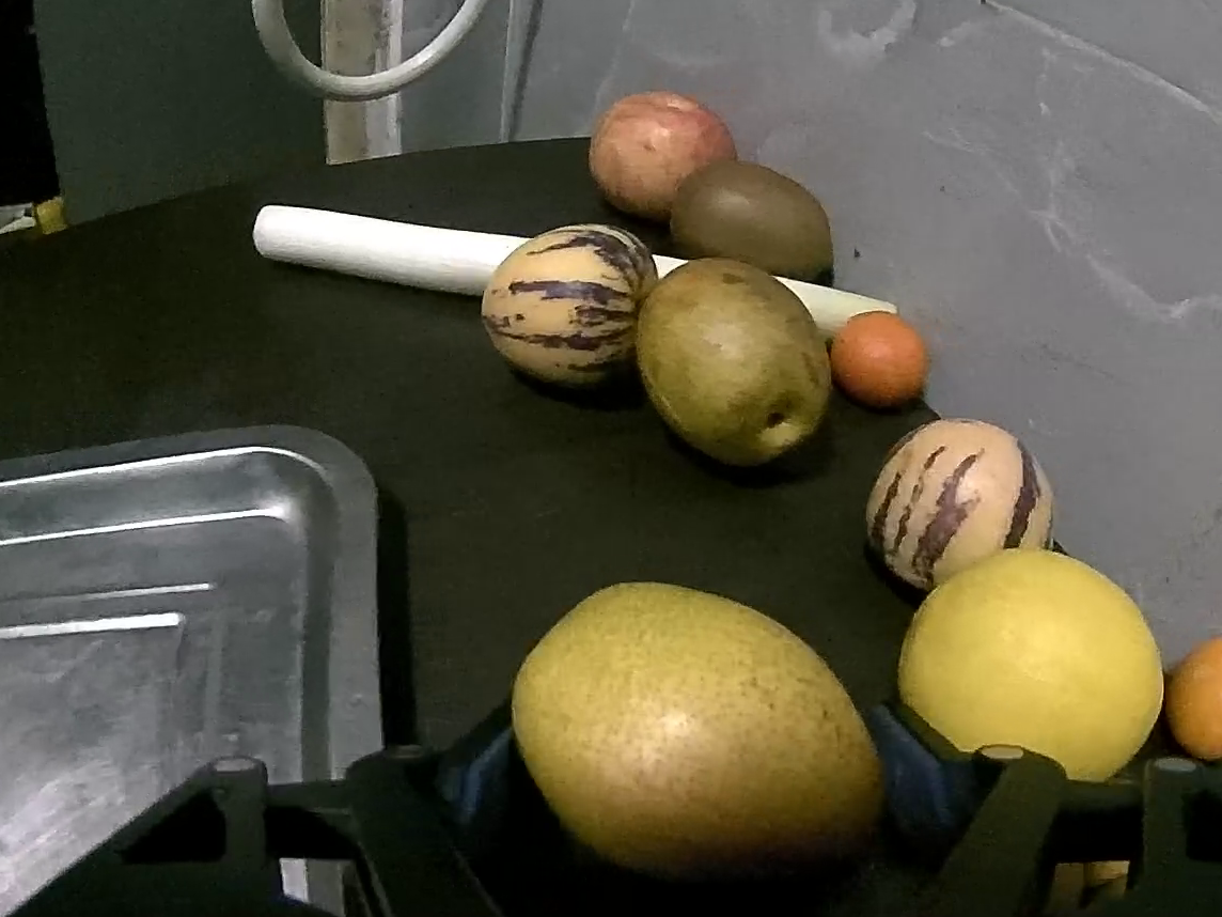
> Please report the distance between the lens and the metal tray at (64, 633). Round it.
15 cm
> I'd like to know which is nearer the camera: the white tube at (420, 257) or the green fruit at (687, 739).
The green fruit
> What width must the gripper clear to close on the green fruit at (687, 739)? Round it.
6 cm
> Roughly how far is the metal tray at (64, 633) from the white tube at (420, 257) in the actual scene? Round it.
17 cm
